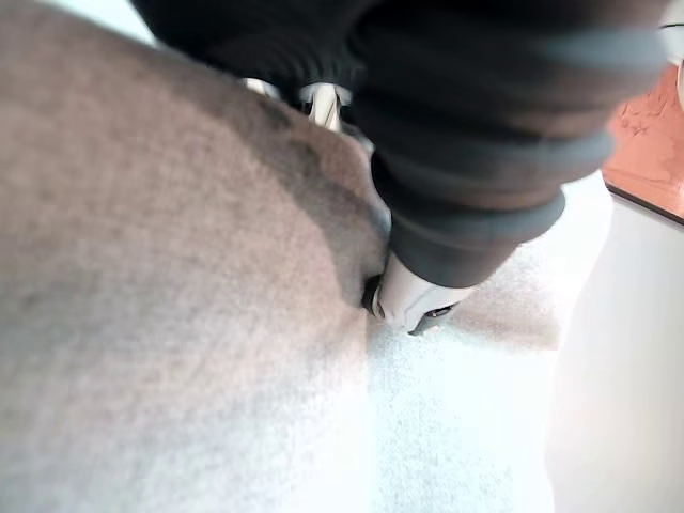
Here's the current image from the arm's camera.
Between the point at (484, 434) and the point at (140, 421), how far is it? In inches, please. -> 4.2 in
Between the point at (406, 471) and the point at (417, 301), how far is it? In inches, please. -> 2.4 in
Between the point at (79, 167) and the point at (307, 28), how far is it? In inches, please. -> 2.0 in
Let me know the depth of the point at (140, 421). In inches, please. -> 2.6 in
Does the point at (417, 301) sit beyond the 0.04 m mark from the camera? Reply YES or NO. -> YES
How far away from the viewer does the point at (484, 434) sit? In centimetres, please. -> 11.5 cm
